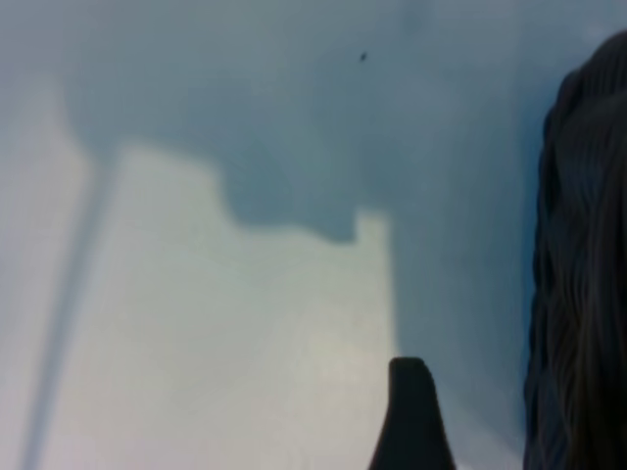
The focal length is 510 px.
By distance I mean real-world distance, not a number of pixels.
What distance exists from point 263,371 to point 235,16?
0.102 m

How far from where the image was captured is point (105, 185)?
139mm

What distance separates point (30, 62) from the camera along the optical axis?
0.129 m

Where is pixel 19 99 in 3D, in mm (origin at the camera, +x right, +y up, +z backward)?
(-77, 32, -131)

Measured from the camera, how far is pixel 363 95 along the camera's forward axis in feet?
0.442

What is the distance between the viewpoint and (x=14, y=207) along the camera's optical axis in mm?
139

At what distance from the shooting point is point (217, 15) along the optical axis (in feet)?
0.423

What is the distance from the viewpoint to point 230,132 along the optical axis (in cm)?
13.7

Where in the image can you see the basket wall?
(580,284)

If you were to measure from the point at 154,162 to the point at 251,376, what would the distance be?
0.233ft

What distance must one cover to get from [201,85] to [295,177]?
35mm

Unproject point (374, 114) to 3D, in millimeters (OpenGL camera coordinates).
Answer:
(15, 29, -136)

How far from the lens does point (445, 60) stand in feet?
0.443

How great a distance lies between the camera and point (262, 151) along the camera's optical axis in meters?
0.139
